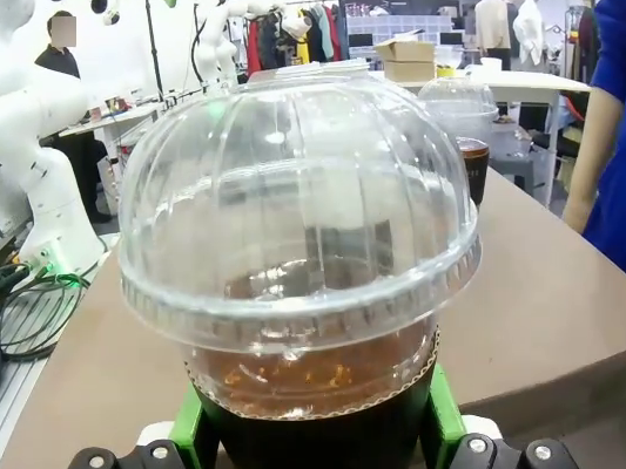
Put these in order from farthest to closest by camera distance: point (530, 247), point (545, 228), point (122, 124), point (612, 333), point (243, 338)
point (122, 124)
point (545, 228)
point (530, 247)
point (612, 333)
point (243, 338)

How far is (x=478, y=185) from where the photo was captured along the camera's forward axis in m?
0.44

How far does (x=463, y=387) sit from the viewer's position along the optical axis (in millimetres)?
274

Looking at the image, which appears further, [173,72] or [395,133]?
[173,72]

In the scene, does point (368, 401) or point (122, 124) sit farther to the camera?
point (122, 124)

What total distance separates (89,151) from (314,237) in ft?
10.61

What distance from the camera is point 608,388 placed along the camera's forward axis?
0.754 feet

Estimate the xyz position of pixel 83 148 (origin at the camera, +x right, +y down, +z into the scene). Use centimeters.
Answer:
(-167.2, -65.1, 277.9)

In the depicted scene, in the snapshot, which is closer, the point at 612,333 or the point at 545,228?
the point at 612,333

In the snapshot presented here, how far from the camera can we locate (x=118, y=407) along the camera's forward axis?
0.29 m

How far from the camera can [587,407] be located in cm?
22.8

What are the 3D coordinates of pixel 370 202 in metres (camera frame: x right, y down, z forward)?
(0.011, -0.006, 0.081)

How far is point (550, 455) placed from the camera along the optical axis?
0.266ft

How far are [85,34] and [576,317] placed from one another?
3095mm

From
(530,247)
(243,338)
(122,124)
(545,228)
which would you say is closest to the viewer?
(243,338)

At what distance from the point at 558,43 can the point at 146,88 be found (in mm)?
4458

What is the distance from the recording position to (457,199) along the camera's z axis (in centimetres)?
9.0

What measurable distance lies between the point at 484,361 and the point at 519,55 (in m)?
4.53

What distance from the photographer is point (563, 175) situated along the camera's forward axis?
257.9 cm

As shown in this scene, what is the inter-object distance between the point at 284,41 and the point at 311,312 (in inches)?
108.90

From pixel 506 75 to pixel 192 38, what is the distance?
1917mm

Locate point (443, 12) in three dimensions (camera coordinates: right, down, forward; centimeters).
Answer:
(163.8, -288.1, 479.9)

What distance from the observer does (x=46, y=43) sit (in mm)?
2682
